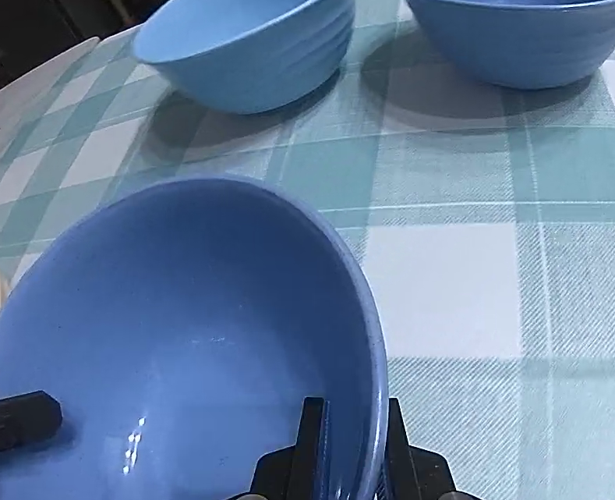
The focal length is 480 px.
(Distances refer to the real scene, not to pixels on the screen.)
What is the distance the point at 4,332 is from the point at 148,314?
65 mm

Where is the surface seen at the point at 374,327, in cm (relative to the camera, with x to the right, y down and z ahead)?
(1.6, 1.8, 11.2)

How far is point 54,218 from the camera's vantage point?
377mm

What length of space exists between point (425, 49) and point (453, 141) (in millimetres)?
111

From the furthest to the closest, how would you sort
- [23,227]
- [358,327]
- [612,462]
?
[23,227], [612,462], [358,327]

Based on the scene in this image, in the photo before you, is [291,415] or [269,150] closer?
[291,415]

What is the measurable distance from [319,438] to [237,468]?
9.2cm

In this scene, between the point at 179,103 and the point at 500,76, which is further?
the point at 179,103

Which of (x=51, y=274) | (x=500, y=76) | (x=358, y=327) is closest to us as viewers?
(x=358, y=327)

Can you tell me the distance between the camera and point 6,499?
14.1cm

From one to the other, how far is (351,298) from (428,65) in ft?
0.847

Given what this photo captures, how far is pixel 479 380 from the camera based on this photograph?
0.607 feet

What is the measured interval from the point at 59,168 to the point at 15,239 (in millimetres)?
85

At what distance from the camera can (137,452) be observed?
18.5cm

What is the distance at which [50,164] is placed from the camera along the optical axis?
0.442 meters

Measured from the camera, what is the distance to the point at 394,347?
20.7cm

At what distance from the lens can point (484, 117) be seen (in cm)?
27.3

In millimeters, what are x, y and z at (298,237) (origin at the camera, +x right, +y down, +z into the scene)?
(-3, -4, 147)

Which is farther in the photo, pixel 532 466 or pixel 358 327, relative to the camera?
pixel 532 466

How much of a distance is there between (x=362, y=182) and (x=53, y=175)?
1.061ft

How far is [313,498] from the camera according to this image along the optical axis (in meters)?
0.080

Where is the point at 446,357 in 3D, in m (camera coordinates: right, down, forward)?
(0.059, 0.046, 0.196)

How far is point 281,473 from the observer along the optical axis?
3.45 inches
